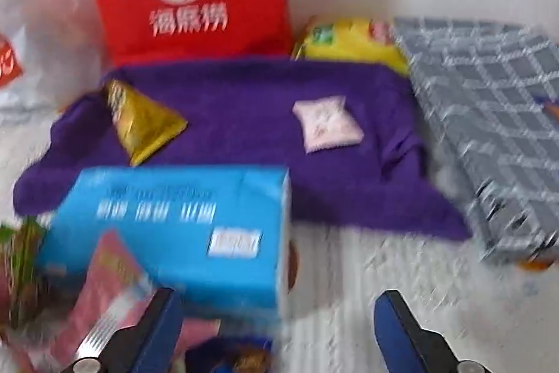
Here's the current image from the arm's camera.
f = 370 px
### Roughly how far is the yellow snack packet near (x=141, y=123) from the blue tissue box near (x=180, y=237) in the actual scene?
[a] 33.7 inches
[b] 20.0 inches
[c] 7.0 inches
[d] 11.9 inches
[c]

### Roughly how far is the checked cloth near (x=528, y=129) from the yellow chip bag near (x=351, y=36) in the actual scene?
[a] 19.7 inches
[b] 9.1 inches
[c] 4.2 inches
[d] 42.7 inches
[b]

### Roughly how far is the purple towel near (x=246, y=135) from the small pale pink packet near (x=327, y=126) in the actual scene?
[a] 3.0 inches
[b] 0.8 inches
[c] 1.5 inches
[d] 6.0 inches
[a]

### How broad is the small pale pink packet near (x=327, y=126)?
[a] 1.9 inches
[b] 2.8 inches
[a]

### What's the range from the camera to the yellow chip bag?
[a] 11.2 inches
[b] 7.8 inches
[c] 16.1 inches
[c]

